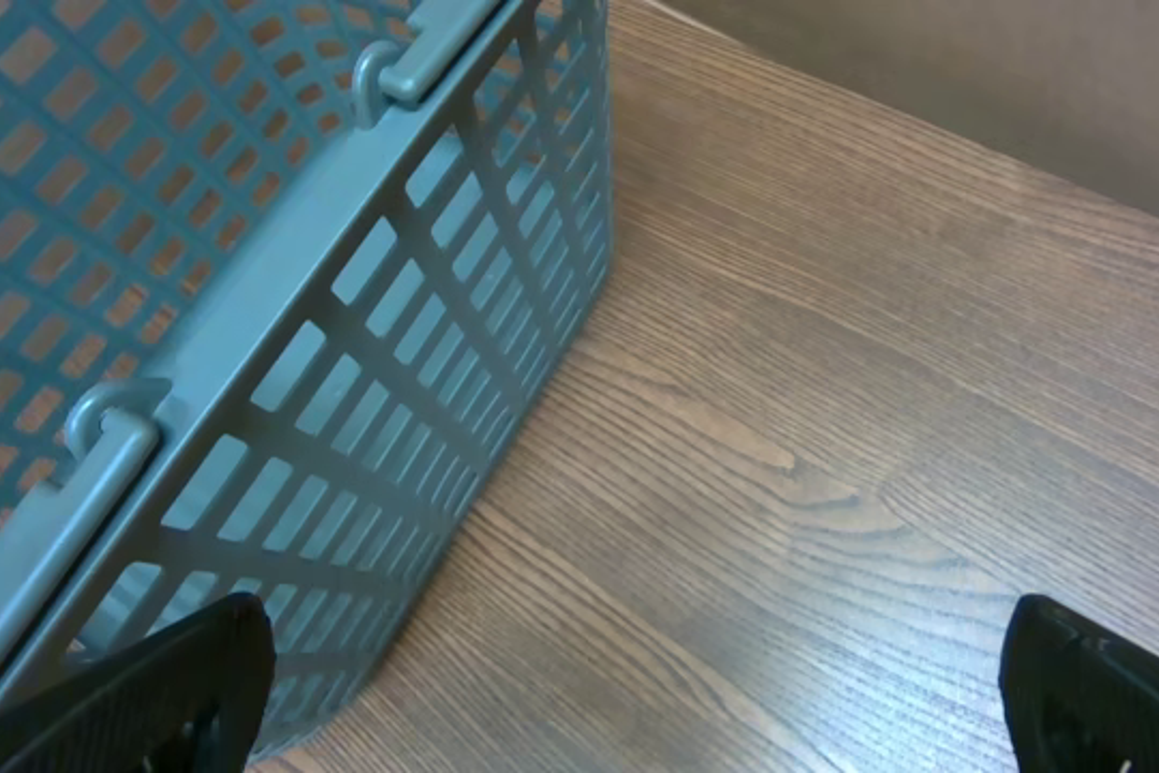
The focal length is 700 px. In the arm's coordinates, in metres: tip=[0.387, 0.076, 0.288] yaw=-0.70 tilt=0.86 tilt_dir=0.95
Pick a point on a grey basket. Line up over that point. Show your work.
Grey basket: pixel (333, 258)
Going straight down, the gripper lands at: (671, 673)
Gap right in the picture: about -0.069 m
Gap up in the picture: about 0.084 m
Picture right, in the arm's axes = (cos(yaw), sin(yaw)) = (cos(-0.70), sin(-0.70)) = (0.765, -0.644)
Picture up, in the arm's axes = (-sin(yaw), cos(yaw)) = (0.644, 0.765)
Move = gap right * picture right + gap up * picture up = -0.069 * (0.765, -0.644) + 0.084 * (0.644, 0.765) = (0.001, 0.109) m
Target = tip + move = (0.387, 0.076) + (0.001, 0.109) = (0.388, 0.185) m
Distance to move = sqrt(0.001^2 + 0.109^2) = 0.109 m
Already lined up (within 0.02 m)? 0.109 >= 0.02, so no
